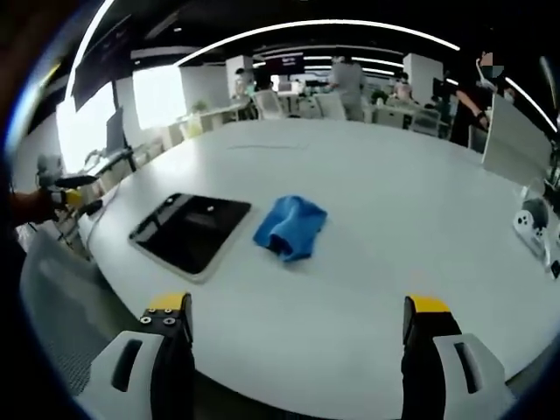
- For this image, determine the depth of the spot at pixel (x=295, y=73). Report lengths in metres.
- Looks like 2.261 metres.
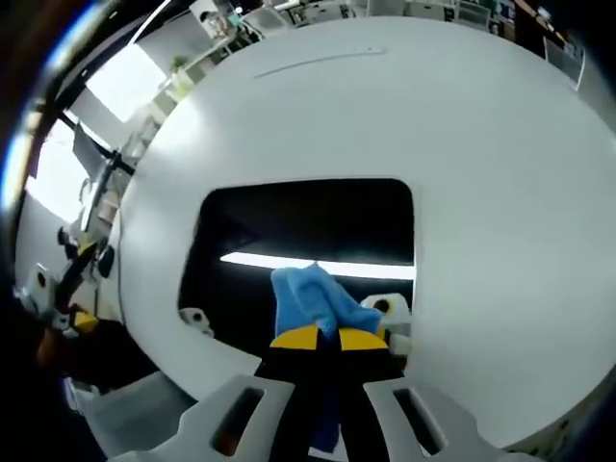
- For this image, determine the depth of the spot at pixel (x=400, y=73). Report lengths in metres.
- Looks like 0.218 metres.
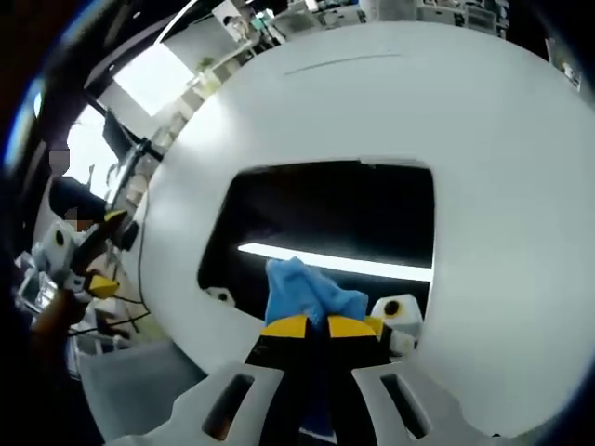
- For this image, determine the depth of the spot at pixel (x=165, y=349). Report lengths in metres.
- Looks like 0.167 metres.
